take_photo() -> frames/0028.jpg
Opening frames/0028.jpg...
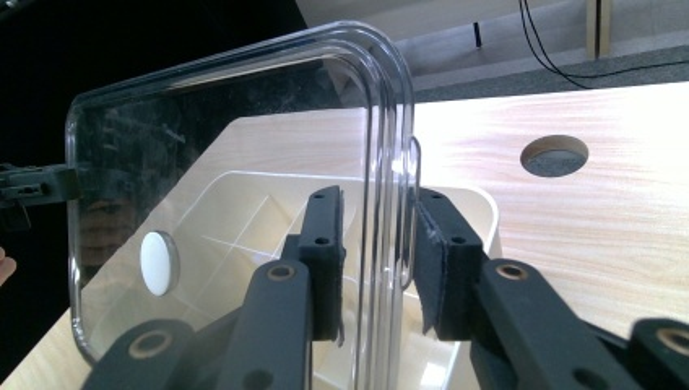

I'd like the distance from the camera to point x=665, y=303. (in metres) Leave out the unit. 0.197
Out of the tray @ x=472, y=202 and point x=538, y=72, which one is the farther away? point x=538, y=72
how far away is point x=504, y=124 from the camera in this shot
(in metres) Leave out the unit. 0.343
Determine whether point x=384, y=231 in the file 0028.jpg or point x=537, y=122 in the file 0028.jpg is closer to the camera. point x=384, y=231 in the file 0028.jpg
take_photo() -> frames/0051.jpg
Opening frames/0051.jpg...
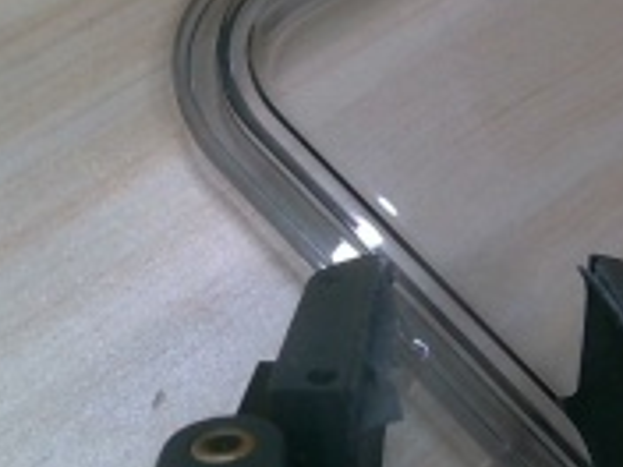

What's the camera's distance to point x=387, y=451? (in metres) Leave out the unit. 0.108
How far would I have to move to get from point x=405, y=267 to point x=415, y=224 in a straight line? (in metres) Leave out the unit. 0.008
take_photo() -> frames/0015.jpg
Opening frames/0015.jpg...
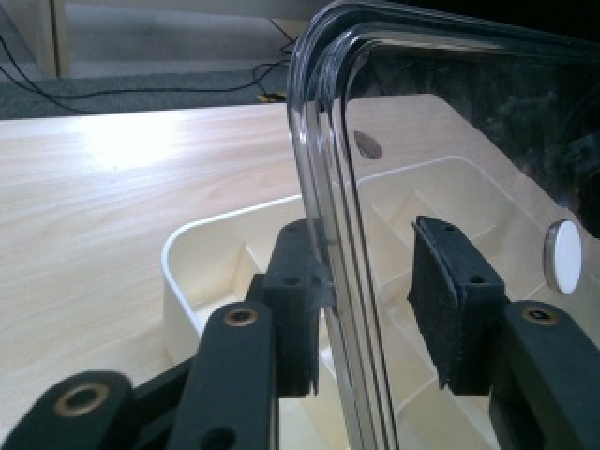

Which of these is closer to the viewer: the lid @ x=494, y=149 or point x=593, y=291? lid @ x=494, y=149
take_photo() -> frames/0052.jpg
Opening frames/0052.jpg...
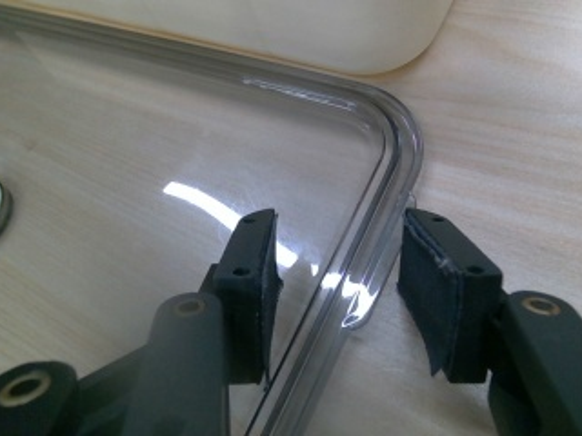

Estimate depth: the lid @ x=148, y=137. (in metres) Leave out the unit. 0.156
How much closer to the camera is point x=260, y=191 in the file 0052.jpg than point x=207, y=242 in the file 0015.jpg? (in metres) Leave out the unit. 0.096
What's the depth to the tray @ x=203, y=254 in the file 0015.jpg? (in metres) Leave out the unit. 0.235
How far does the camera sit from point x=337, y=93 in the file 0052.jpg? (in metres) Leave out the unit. 0.143
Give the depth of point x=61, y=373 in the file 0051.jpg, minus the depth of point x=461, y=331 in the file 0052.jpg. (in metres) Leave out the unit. 0.039
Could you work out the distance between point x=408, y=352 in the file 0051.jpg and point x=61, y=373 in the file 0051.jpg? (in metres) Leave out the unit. 0.049
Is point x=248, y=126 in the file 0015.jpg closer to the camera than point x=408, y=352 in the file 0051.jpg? no
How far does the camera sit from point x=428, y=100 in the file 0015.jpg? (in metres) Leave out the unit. 0.159
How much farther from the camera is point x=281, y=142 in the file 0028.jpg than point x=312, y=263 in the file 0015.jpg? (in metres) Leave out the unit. 0.103
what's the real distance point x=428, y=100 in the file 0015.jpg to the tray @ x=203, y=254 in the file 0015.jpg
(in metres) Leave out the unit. 0.146
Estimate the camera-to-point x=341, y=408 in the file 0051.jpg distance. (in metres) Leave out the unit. 0.070
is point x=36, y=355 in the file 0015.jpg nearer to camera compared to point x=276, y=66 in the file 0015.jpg yes
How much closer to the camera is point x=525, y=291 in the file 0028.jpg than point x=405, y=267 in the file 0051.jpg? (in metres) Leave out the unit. 0.056
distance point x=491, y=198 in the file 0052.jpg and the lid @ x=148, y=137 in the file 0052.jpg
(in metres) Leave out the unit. 0.125
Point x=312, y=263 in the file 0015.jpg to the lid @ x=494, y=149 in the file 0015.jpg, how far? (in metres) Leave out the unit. 0.146
